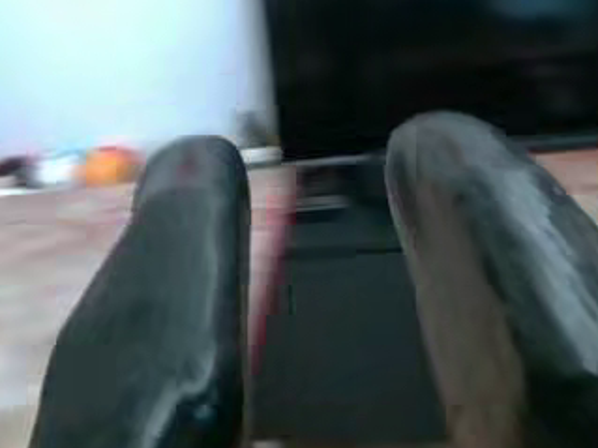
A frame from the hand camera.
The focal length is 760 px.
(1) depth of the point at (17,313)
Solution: 0.587 m
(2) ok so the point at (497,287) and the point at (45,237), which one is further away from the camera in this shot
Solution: the point at (45,237)
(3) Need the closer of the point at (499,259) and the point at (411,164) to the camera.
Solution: the point at (499,259)
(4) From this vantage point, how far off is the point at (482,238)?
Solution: 0.072 m
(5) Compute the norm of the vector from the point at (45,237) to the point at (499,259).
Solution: 0.800 m
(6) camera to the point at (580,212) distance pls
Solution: 0.076 m
